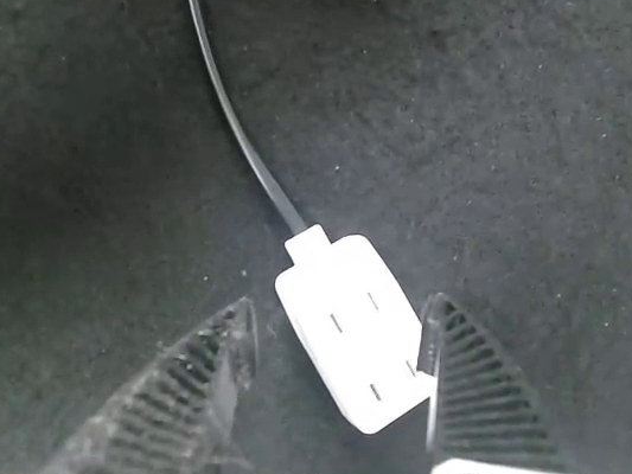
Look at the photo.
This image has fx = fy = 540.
depth from camera for the outlet socket at x=355, y=347 13.8 cm, roughly.
Which of the surface at x=189, y=130 or the surface at x=620, y=397 is the shorter distance from the camera? The surface at x=189, y=130, I think.
I'd like to know how much farther the surface at x=608, y=467 is than the surface at x=146, y=74 from where the camera is. Estimated 2.8 cm.
Compute the depth of the black bench at x=550, y=126 in camera coordinates. Somewhere near 17.7 cm.
Need depth of the surface at x=506, y=398 from the camera. 9.6 cm from the camera.
